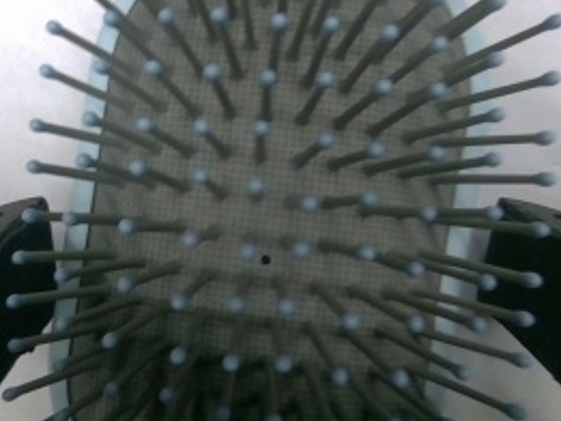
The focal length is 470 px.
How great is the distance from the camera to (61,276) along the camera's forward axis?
75mm

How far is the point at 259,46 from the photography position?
8.4 centimetres

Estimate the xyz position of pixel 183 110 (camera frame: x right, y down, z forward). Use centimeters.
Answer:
(-1.7, -1.8, 8.2)

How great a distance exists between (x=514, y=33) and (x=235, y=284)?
78 mm

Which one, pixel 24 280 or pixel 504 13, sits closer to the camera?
pixel 24 280

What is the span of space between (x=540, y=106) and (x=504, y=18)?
2.0 cm

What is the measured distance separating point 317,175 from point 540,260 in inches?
1.48

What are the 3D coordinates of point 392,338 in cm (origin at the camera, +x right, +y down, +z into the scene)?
(1.8, 2.1, 8.0)

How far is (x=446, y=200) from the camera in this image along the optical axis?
0.086m

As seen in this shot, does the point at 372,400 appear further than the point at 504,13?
No

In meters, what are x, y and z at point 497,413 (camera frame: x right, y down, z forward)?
(0.046, 0.043, 0.105)

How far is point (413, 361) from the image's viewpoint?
82 millimetres

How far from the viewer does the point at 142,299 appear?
0.259ft

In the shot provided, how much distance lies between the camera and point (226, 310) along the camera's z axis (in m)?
0.083

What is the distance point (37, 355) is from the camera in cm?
8.5

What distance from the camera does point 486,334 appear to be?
0.103m

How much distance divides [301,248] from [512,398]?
5.9 cm

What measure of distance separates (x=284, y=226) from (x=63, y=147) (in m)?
0.051

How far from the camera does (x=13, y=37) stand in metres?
0.094
